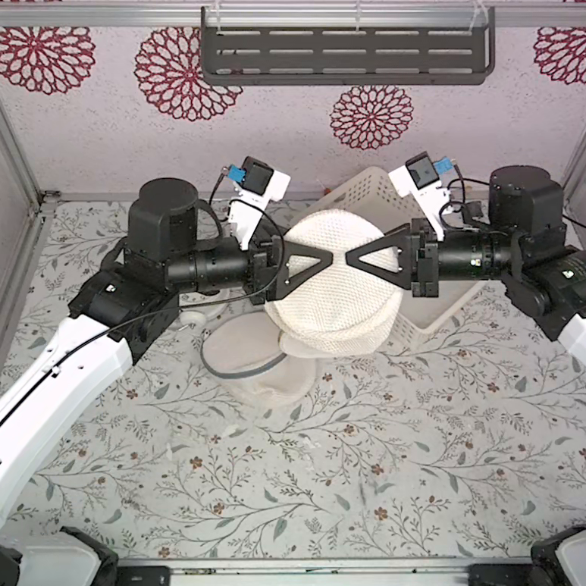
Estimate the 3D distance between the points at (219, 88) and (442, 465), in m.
0.772
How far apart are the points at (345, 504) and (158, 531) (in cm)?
27.3
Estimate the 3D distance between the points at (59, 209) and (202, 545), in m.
0.753
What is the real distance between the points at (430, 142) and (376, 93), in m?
0.177
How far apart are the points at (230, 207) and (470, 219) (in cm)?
25.5
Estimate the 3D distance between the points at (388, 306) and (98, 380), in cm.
33.1
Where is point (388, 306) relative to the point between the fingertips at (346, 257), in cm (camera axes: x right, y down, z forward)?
4.8, 5.7, 0.0
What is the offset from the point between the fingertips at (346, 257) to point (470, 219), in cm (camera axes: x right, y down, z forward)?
12.4, -4.1, -5.6
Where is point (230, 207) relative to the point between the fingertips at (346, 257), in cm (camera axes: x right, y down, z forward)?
-13.1, -5.4, -6.1
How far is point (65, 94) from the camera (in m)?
1.089
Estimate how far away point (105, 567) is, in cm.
66.0
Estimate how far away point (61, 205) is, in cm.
123.8
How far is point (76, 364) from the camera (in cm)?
48.1
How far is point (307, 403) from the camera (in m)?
0.931
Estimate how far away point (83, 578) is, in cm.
62.4
